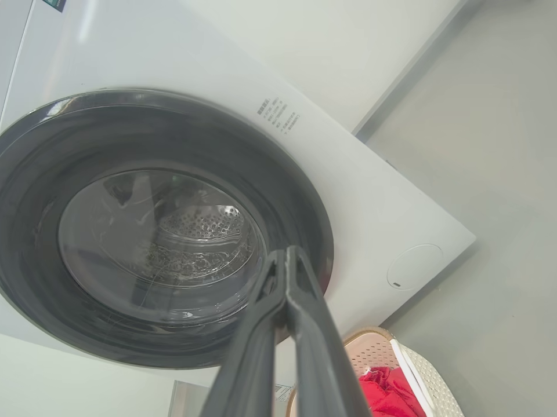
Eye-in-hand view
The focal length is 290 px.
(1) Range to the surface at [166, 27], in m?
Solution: 0.264m
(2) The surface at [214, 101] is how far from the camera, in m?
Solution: 0.302m
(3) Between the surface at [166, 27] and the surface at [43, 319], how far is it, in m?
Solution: 0.408m
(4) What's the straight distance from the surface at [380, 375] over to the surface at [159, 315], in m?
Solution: 0.414m
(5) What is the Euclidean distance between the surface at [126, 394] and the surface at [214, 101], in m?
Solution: 1.239m
